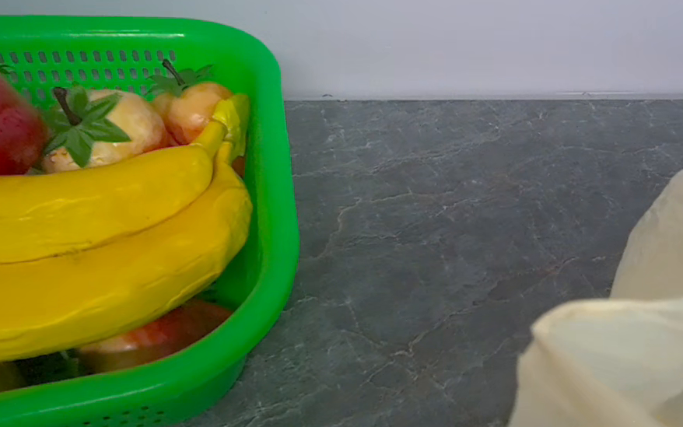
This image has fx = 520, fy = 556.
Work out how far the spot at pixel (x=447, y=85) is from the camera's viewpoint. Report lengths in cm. About 53.7 centimetres.
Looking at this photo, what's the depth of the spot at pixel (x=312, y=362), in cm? 34.5 centimetres or so.
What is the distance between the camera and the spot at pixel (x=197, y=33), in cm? Roughly 40.3 centimetres from the viewpoint.
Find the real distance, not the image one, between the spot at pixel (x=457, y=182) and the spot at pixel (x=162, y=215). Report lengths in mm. 233 millimetres or so.
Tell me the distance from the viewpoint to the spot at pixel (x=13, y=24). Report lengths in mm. About 402 millimetres.
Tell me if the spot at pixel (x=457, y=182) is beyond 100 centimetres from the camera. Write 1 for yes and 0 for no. 0
